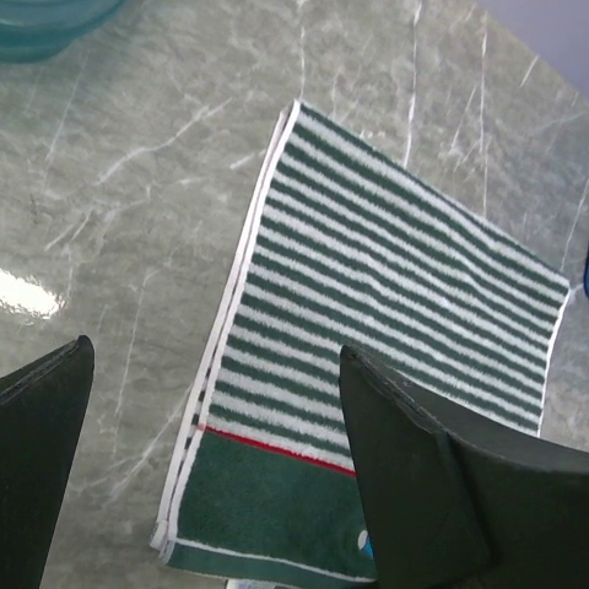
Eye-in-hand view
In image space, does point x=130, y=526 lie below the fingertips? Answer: yes
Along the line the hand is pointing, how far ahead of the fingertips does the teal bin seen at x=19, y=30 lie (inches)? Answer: 6.6 in
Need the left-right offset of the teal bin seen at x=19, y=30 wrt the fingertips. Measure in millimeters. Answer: left 102 mm
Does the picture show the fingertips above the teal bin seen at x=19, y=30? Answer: no
